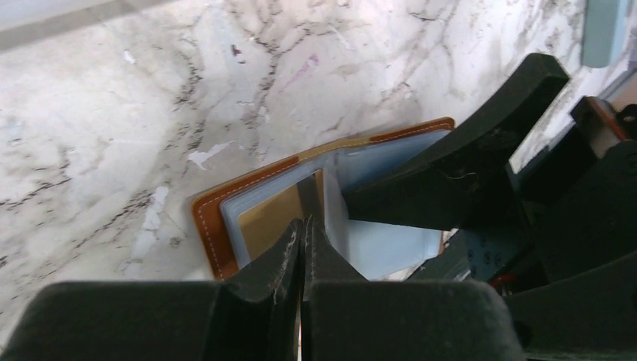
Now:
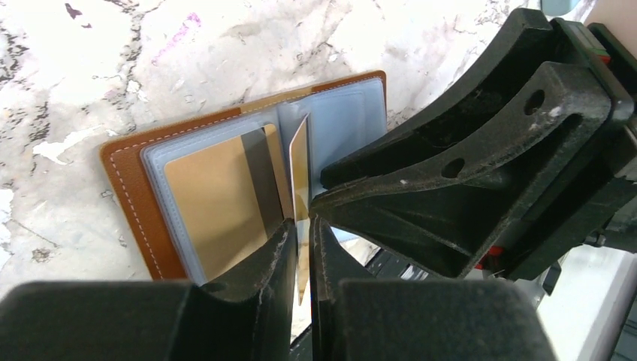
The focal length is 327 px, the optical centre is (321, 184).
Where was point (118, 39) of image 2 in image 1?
[259, 73]
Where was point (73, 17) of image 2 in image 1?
[235, 55]
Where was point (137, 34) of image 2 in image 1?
[273, 69]
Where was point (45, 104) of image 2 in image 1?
[203, 121]
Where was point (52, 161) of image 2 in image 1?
[198, 166]
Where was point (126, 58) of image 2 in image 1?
[262, 88]
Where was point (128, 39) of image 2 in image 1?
[266, 73]
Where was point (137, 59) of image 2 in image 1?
[269, 89]
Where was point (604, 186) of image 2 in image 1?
moved
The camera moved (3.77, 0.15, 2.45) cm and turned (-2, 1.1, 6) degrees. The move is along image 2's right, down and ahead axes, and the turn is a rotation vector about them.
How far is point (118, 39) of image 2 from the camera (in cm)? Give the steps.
In image 1: (259, 73)
Lens distortion: small
With the camera's turn undone = (259, 73) rotated by (2, -1.1, -6) degrees = (240, 67)
Parallax in x = 240 - 118 = 122 px
Pixels from centre = 240 - 321 = -81 px
Depth = (focal length × move right - pixels from centre × move ahead) / parallax = (327 × 3.77 - (-81) × 2.45) / 122 = (1232.79 - (-198.45)) / 122 = 1431.24 / 122 = 11.7 cm
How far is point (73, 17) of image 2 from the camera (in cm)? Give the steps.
In image 1: (235, 55)
Lens distortion: small
With the camera's turn undone = (235, 55) rotated by (2, -1.1, -6) degrees = (213, 51)
Parallax in x = 213 - 73 = 140 px
Pixels from centre = 213 - 321 = -108 px
Depth = (focal length × move right - pixels from centre × move ahead) / parallax = (327 × 3.77 - (-108) × 2.45) / 140 = (1232.79 - (-264.6)) / 140 = 1497.39 / 140 = 10.7 cm
